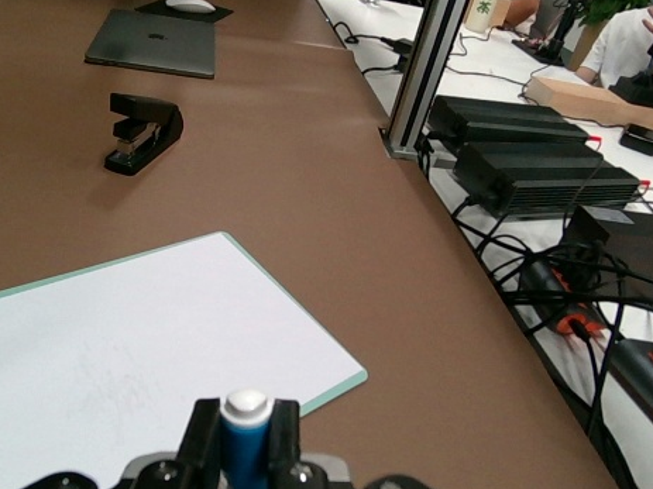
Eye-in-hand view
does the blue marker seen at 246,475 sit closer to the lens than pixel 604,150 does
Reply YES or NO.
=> YES
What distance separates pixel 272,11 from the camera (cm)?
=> It's roughly 138.5 centimetres from the lens.
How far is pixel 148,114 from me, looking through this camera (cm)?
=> Roughly 61.0 centimetres from the viewpoint.
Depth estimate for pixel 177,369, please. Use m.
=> Roughly 0.407 metres.
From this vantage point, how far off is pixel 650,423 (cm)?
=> Looks like 49.9 centimetres.
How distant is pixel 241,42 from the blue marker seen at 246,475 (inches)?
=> Around 43.0 inches, point to point.
